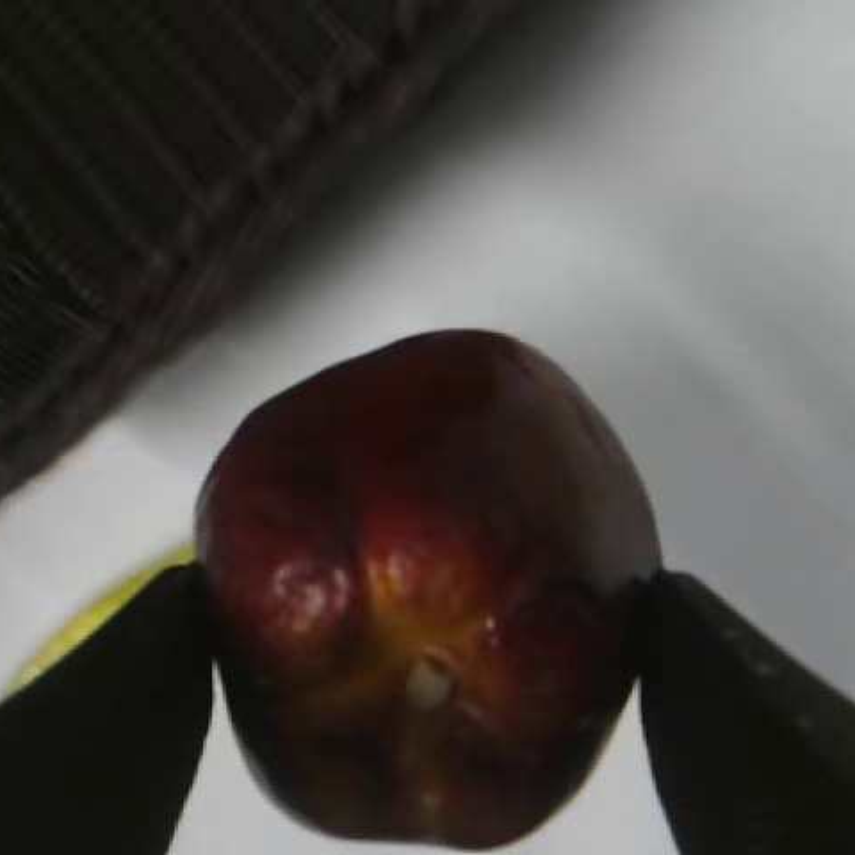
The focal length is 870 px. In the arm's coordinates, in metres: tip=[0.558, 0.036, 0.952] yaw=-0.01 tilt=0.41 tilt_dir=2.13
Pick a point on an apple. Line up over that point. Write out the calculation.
Apple: pixel (426, 590)
Going straight down, the gripper lands at: (427, 638)
Error right in the picture ~ 0.005 m
Error up in the picture ~ 0.012 m
Picture right, in the arm's axes = (cos(yaw), sin(yaw)) = (cos(-0.01), sin(-0.01)) = (1.000, -0.010)
Picture up, in the arm's axes = (-sin(yaw), cos(yaw)) = (0.010, 1.000)
Move = error right * picture right + error up * picture up = 0.005 * (1.000, -0.010) + 0.012 * (0.010, 1.000) = (0.005, 0.012) m
New position = tip + move = (0.558, 0.036) + (0.005, 0.012) = (0.563, 0.048) m
Length of the move = sqrt(0.005**2 + 0.012**2) = 0.013 m
Lined up before moving (within 0.02 m)? 0.013 < 0.02, so yes
